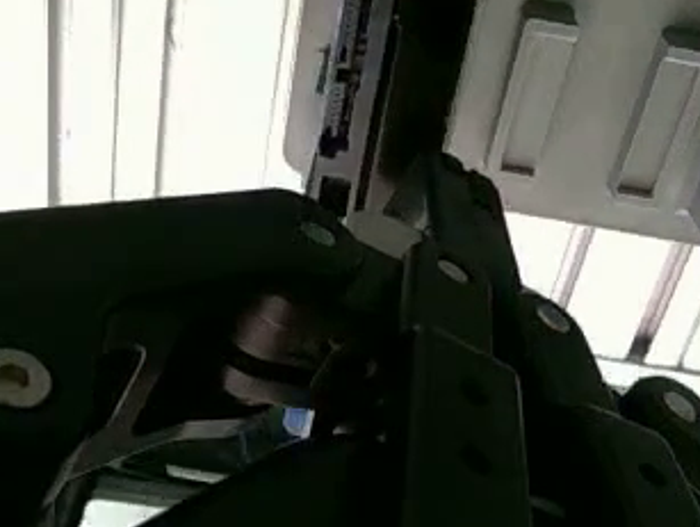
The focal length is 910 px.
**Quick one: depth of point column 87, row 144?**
34 cm.

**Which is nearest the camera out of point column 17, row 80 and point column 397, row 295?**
Point column 397, row 295.

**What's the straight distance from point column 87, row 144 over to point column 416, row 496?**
29 cm.

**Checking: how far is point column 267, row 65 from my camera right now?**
32 cm.

